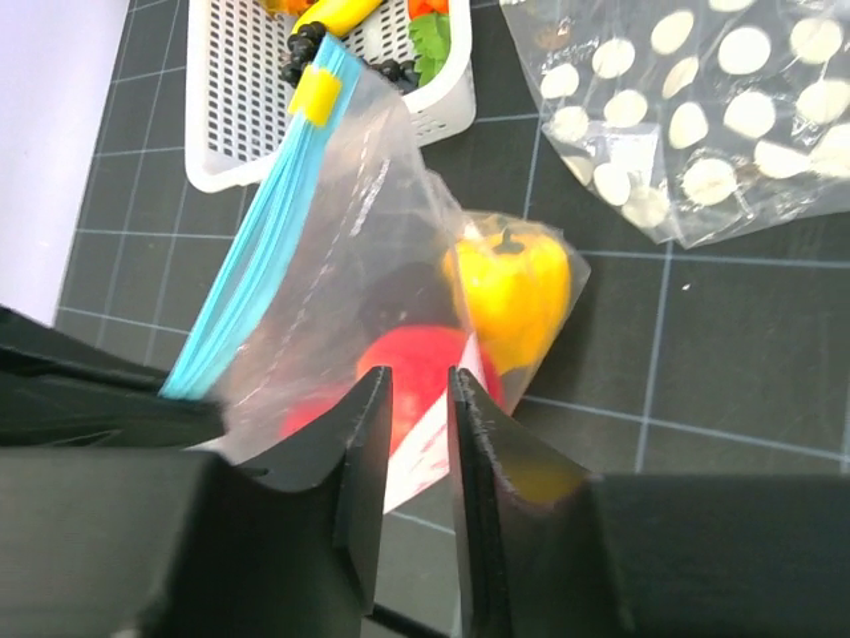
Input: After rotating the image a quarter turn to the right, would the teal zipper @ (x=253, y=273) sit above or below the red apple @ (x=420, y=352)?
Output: above
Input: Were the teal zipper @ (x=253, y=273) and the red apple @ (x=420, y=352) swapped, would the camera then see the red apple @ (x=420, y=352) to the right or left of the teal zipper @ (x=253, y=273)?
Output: left
